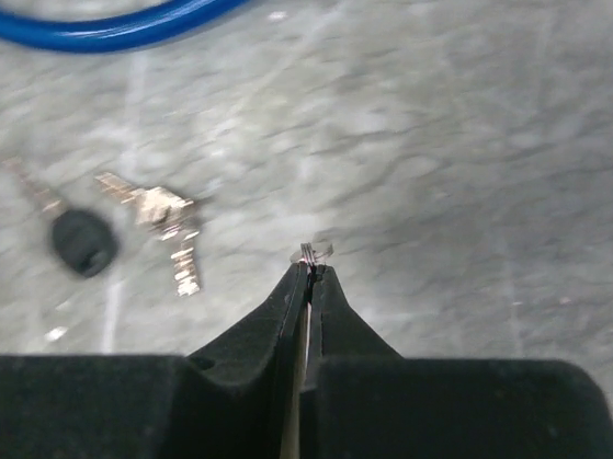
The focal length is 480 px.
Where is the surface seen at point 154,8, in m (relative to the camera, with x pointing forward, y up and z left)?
(0.173, 0.081, 0.055)

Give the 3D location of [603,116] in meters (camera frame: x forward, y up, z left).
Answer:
(0.161, 0.040, -0.105)

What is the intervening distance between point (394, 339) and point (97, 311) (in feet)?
0.432

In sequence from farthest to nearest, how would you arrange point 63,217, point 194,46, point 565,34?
point 63,217, point 194,46, point 565,34

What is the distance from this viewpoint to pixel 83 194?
0.204 meters

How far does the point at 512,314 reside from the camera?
184 millimetres

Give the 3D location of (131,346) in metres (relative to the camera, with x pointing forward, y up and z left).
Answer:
(0.219, -0.053, 0.079)

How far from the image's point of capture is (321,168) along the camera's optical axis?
0.601 feet

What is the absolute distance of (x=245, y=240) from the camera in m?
0.196

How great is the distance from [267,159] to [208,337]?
0.083m

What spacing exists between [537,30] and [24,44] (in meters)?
0.193

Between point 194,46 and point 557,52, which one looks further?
point 194,46

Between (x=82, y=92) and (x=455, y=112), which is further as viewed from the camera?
(x=82, y=92)

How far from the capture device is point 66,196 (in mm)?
206

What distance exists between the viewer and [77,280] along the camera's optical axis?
0.216m

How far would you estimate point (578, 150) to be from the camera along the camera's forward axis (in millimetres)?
165

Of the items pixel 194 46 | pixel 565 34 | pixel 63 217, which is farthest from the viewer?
pixel 63 217

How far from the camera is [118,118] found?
19.4cm

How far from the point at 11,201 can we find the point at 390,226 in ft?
0.537

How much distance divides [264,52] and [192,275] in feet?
0.313

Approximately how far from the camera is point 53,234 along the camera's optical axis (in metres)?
0.208

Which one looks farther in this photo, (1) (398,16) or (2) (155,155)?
(2) (155,155)

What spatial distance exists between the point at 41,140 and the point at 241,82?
0.298ft
